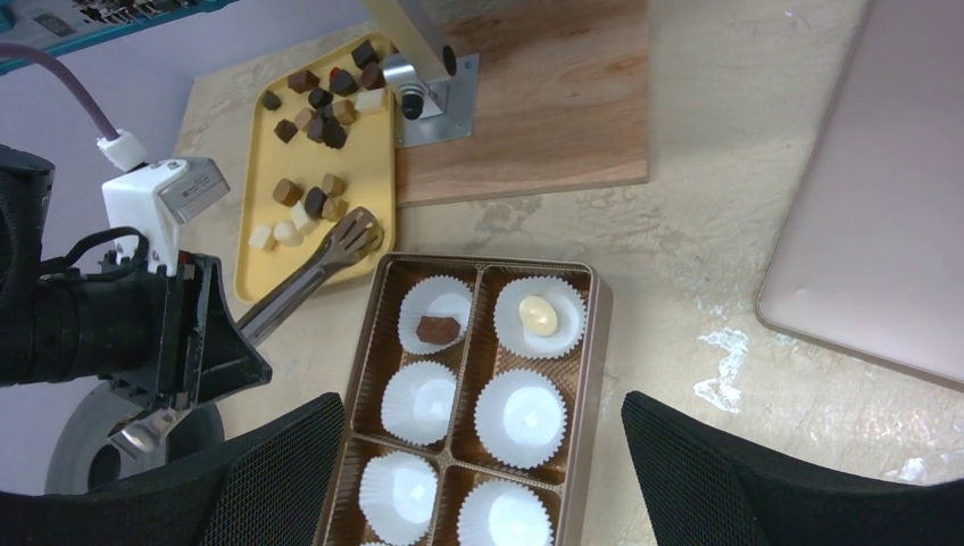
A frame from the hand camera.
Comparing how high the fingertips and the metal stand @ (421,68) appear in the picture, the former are lower.
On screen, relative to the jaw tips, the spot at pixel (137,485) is lower.
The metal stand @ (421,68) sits 39.0 centimeters from the gripper's fingertips.
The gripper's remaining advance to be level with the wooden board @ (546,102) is 37.6 centimeters.
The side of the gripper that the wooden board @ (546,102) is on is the right.
